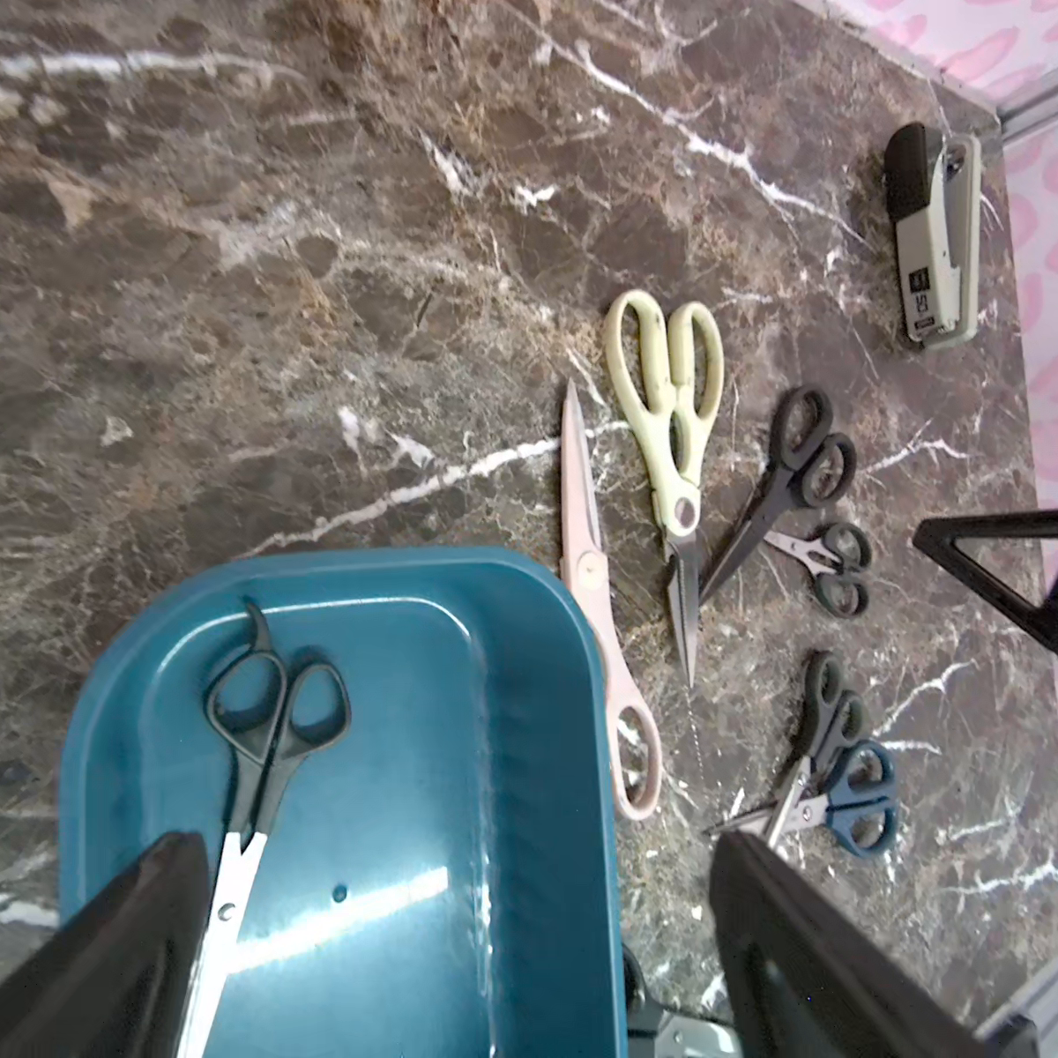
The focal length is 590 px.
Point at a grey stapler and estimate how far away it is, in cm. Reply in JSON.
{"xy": [931, 163], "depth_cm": 42.9}
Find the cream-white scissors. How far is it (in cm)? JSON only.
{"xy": [673, 424], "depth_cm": 32.8}
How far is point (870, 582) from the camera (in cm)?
41.1
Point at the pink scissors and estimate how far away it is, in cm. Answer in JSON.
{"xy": [584, 570], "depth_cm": 28.5}
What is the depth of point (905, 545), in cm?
43.5
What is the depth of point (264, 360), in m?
0.229
